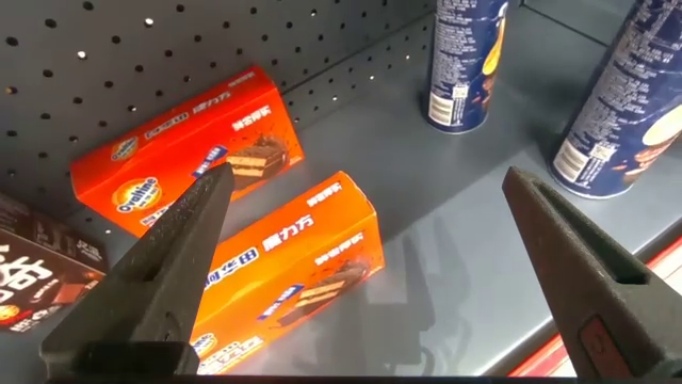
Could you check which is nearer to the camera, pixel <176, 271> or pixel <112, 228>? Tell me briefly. The closer one is pixel <176, 271>.
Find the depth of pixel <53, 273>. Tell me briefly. Estimated at 289mm.
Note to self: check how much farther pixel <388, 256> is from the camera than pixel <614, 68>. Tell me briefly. Something like 78mm.
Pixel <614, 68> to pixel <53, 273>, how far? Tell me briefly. I get 440mm.
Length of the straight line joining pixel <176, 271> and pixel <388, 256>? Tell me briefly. 242mm or so.
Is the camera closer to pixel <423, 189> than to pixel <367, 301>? No.
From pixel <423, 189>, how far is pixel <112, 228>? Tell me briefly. Estimated: 309mm.
